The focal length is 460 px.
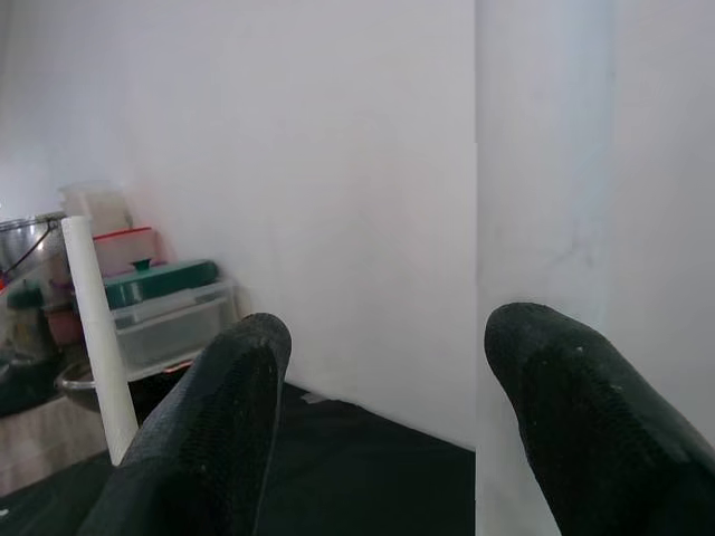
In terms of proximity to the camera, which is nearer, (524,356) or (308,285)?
(524,356)

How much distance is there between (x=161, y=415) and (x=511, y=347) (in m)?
0.062

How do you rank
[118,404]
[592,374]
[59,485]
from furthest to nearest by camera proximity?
[59,485], [118,404], [592,374]

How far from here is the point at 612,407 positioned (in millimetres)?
64

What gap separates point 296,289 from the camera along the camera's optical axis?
91.3cm

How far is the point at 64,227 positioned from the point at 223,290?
0.571m

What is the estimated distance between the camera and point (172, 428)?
6.2cm

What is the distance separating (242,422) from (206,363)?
0.47 inches

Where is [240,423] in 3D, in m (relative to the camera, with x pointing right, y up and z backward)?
(-0.019, -0.024, -0.069)

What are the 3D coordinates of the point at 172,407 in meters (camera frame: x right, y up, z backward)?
(-0.027, -0.020, -0.065)

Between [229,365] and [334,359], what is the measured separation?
2.726ft

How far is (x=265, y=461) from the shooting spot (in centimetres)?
7.6

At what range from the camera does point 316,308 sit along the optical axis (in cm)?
88.9

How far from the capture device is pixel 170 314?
103.7 centimetres

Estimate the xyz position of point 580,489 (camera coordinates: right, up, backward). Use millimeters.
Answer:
(31, -33, -67)

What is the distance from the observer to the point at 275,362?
88 mm

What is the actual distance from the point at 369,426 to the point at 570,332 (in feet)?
2.575

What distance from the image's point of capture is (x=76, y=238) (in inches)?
21.62

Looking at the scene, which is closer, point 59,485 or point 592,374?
point 592,374

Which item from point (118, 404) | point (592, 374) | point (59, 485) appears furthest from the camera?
point (59, 485)

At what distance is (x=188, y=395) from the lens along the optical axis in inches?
2.65

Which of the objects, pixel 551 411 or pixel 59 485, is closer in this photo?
pixel 551 411
